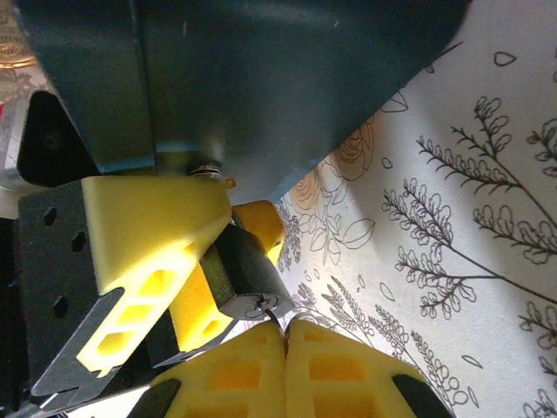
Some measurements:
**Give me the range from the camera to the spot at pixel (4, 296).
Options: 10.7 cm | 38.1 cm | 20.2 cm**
10.7 cm

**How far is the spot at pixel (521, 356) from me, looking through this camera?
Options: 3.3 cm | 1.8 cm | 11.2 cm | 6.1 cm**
6.1 cm

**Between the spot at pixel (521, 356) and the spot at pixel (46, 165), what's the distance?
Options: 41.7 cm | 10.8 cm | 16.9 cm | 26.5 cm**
16.9 cm

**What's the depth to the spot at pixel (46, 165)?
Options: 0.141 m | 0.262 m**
0.141 m

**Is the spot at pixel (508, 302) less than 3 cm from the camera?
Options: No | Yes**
No

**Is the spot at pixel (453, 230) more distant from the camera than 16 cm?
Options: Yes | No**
No

